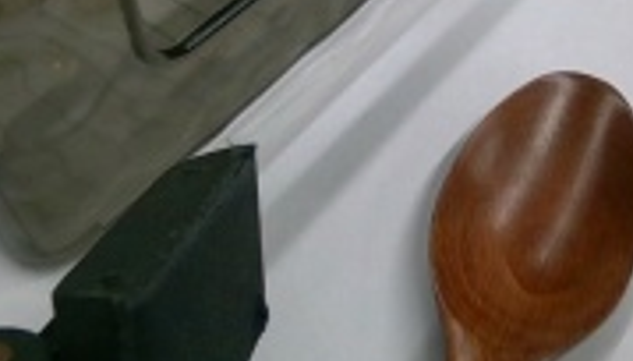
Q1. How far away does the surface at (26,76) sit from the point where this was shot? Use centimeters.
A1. Approximately 12.5 centimeters

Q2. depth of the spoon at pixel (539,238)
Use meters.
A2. Approximately 0.144 meters

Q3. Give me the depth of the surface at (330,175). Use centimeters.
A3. Approximately 17.3 centimeters

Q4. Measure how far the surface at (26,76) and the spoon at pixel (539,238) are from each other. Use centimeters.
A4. Approximately 9.2 centimeters

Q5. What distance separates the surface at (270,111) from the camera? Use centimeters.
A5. Approximately 18.3 centimeters

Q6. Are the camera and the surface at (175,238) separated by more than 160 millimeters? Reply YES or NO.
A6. NO

